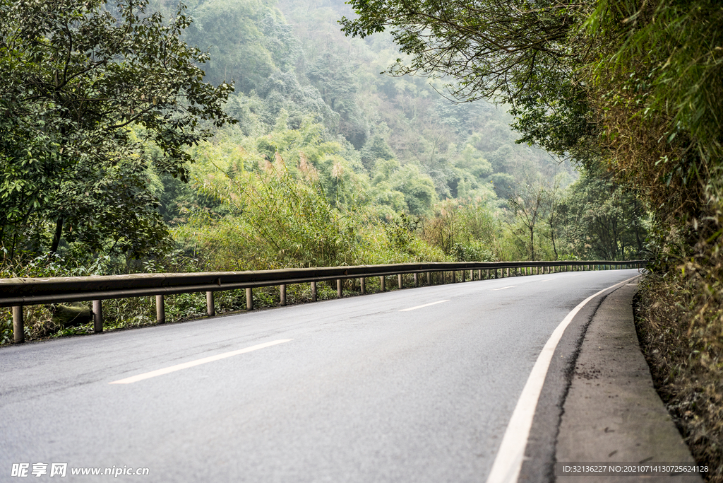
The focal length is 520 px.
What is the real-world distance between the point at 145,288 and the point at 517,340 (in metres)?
6.66

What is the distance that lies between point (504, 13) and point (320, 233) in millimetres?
8565

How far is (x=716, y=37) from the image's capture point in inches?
159

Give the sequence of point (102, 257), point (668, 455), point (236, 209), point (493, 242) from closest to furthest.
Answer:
point (668, 455) < point (102, 257) < point (236, 209) < point (493, 242)

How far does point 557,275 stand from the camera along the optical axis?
26922 millimetres

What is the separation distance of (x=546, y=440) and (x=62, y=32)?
1481cm

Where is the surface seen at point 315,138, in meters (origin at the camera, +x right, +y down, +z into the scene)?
(-4.94, -11.19, 56.56)

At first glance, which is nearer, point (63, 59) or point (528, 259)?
point (63, 59)

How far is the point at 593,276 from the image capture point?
25.7 meters

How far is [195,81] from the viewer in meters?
14.5

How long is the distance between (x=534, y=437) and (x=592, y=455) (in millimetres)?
333

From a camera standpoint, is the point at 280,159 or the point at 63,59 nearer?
the point at 63,59

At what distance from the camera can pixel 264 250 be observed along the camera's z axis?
15617 mm

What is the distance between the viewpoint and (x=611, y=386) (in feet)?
14.2

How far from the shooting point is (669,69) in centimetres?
444

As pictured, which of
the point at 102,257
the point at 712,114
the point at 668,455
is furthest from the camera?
the point at 102,257

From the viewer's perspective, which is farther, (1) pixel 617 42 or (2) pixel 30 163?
(2) pixel 30 163

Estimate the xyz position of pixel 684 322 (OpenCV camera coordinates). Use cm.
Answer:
(326, 82, 525)

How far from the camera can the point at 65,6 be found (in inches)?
501

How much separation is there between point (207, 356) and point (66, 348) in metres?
2.32

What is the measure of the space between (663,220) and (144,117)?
41.3 ft

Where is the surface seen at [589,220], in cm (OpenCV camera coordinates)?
(2265, -204, 5184)

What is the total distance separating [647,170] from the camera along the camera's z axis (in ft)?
22.3
